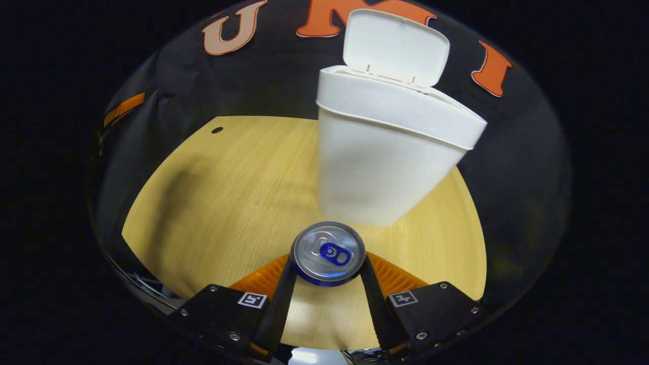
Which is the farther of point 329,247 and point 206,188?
point 206,188

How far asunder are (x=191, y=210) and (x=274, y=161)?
226 mm

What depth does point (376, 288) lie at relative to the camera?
7.6cm

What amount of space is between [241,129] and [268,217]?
38.5 cm

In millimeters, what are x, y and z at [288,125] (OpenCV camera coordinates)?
(-118, -218, 471)

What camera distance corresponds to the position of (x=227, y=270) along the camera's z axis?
0.185m

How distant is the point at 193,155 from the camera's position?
0.355m

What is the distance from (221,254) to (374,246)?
0.248m

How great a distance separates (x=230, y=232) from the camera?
0.754 feet

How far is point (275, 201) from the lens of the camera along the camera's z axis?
28.2 cm

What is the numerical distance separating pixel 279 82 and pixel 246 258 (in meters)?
0.531

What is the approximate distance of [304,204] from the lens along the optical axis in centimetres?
28.4

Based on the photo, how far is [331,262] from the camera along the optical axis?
10.4 centimetres

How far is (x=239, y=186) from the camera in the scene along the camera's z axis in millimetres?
299

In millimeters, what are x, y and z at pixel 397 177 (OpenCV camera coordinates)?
(78, -11, 164)

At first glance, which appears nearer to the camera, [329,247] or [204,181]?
[329,247]

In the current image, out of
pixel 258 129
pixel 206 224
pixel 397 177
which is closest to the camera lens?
pixel 397 177

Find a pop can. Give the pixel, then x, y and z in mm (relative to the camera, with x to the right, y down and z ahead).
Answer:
(328,252), at (2, 54, 108)

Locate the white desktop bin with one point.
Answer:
(386, 167)

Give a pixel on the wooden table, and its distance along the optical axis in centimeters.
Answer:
(227,203), 27.0 centimeters
